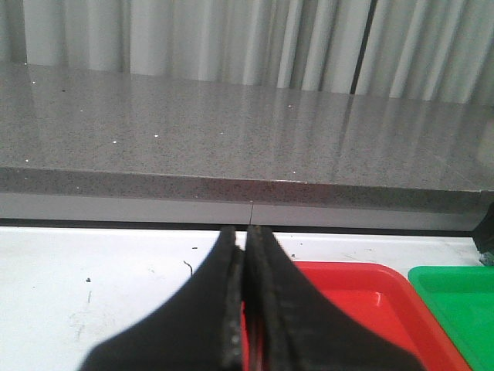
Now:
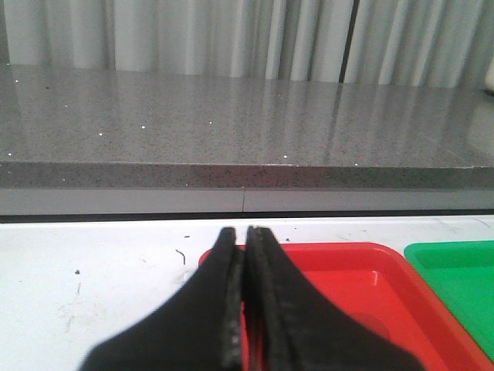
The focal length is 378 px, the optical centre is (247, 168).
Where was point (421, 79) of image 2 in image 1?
[433, 93]
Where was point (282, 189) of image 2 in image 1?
[289, 205]
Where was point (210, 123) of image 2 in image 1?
[221, 133]
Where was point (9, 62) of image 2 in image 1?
[27, 62]
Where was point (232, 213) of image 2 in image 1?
[240, 226]
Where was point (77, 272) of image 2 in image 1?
[88, 280]
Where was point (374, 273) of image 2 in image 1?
[377, 294]
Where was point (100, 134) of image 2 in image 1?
[114, 141]
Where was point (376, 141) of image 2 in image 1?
[385, 158]
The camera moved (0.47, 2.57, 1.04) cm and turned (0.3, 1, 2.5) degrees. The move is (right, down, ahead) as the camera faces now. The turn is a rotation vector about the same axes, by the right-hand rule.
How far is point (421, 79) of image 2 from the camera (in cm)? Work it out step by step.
In image 1: (433, 93)
Lens distortion: small
Corrected for the turn = (433, 93) rotated by (-0.3, -1, -2.5) degrees = (421, 88)
Parallax in y = 88 - 79 = 9 px, too small to triangulate
Estimated depth ≈ 119.1 cm
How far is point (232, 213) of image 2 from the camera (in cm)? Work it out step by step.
In image 1: (240, 226)
Lens distortion: small
Corrected for the turn = (240, 226) rotated by (-0.3, -1, -2.5) degrees = (236, 228)
Parallax in y = 228 - 213 = 15 px
Pixels from centre = 228 - 168 = 60 px
Depth = (focal length × move down - pixels from centre × move ahead) / parallax = (378 × 2.57 - 60 × 1.04) / 15 = (971.46 - 62.4) / 15 = 909.06 / 15 = 60.6 cm
